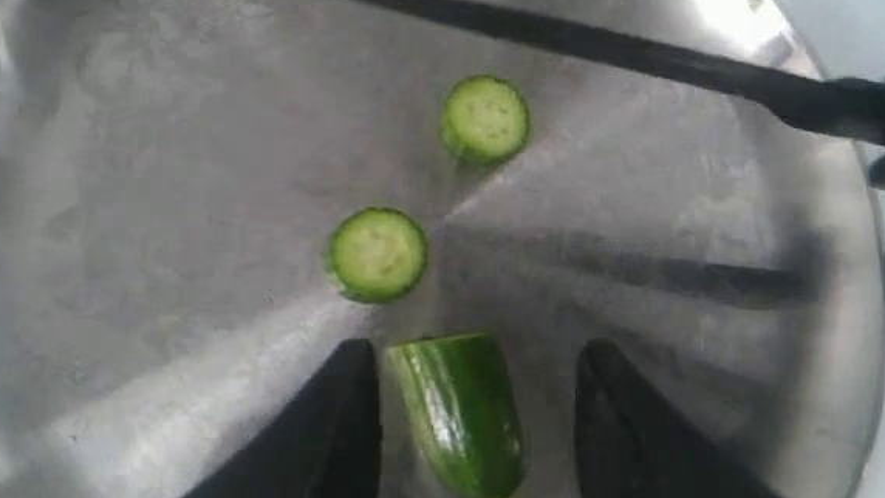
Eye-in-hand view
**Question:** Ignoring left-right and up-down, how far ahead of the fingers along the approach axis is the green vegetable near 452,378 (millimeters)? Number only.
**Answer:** 45

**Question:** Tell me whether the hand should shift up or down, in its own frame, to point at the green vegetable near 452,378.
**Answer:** down

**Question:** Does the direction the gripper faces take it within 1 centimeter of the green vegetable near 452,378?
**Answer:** No

